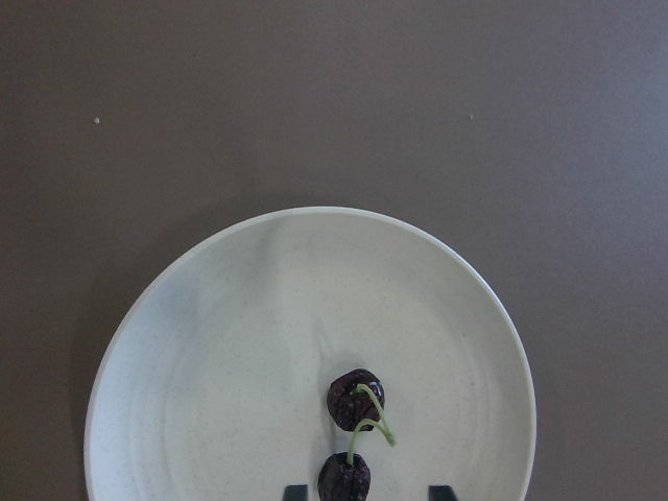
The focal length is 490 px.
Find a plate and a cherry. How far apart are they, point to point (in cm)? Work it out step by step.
Plate: at (209, 365), depth ≈ 22.4 cm
Cherry: at (355, 399), depth ≈ 22.6 cm
Offset across the image ≈ 6.9 cm
Depth offset = 22.6 - 22.4 = 0.2 cm
Distance = sqrt(offset across the image^2 + depth offset^2) = sqrt(6.9^2 + 0.2^2) = 6.9 cm
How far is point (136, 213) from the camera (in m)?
0.226
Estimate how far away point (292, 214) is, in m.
0.214
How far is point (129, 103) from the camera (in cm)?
22.8
